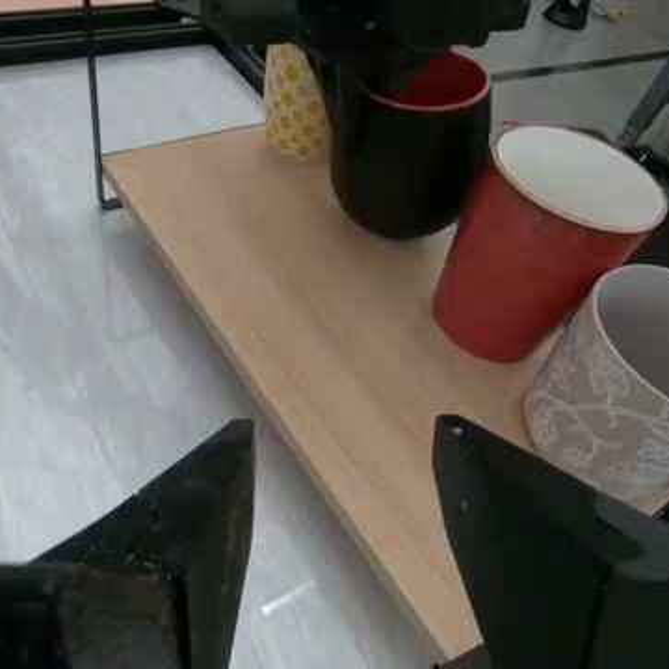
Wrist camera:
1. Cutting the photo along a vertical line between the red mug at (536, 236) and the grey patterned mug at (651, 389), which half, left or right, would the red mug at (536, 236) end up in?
left
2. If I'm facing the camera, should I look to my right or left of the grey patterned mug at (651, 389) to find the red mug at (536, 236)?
right
